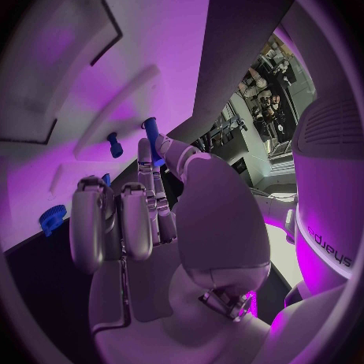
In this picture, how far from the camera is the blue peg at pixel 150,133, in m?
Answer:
Roughly 0.119 m
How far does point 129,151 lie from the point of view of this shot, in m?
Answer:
Roughly 0.170 m
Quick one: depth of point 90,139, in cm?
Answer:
Roughly 7.6 cm
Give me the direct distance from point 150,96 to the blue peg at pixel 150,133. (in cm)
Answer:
Roughly 3.7 cm
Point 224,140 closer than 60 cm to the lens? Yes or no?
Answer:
No
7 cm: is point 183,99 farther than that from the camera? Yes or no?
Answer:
Yes
